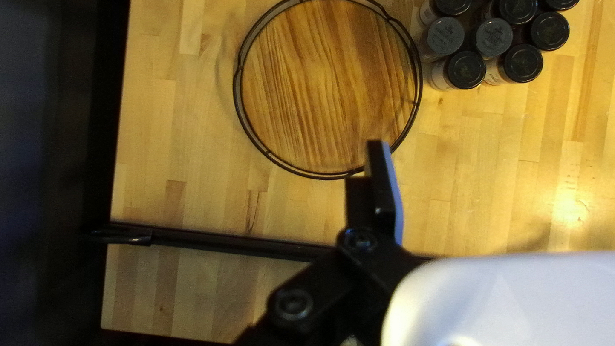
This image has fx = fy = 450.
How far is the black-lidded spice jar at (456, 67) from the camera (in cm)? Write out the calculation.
Physical size: about 3.9 cm
Endpoints: (456, 53), (458, 89)
Size in the image = sqrt((458 - 456)^2 + (89 - 53)^2) = 36 px
Depth = focal length * physical size / size in the image = 450 * 3.9 / 36 = 48.8 cm
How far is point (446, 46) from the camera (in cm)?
49.4
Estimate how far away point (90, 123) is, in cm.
79.1
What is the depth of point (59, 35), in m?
0.701
